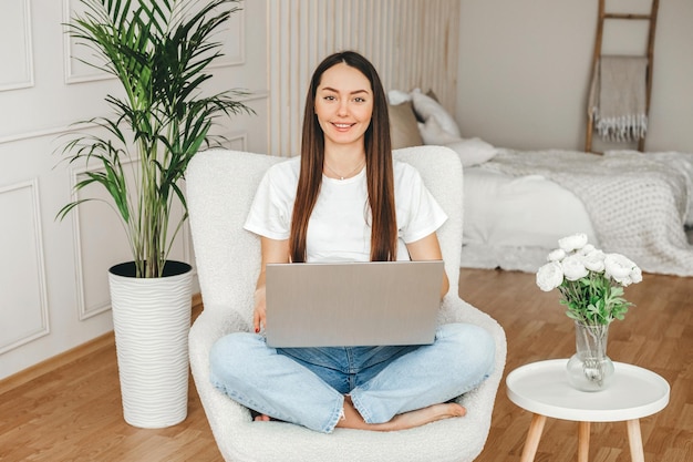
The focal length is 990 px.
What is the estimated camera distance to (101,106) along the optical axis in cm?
342

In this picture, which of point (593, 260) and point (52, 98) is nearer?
point (593, 260)

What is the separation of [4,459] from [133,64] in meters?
1.10

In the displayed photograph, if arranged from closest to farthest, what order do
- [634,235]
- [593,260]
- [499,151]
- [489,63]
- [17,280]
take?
1. [593,260]
2. [17,280]
3. [634,235]
4. [499,151]
5. [489,63]

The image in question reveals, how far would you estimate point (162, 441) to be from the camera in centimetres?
273

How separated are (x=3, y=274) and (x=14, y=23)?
2.52ft

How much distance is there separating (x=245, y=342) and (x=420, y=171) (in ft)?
2.14

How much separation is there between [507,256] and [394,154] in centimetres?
256

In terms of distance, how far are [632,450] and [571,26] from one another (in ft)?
16.9

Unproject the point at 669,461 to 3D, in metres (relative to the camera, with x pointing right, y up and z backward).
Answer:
(0.85, -0.61, -2.62)

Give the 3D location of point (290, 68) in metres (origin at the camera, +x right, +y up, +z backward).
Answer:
(-0.26, 0.76, -4.62)

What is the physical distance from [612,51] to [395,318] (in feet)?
17.6

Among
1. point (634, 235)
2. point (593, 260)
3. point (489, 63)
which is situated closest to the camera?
point (593, 260)

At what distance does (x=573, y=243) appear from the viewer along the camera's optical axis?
6.63 ft

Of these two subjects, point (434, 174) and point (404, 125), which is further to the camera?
point (404, 125)

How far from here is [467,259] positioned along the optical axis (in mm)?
4891

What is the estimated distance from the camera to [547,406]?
196 cm

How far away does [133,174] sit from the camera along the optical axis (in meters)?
3.59

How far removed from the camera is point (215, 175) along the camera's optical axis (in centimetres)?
231

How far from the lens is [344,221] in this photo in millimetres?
2244

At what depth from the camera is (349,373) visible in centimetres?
209

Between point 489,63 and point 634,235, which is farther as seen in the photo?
point 489,63

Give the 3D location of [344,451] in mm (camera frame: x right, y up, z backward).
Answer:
(-3, -413, -1858)
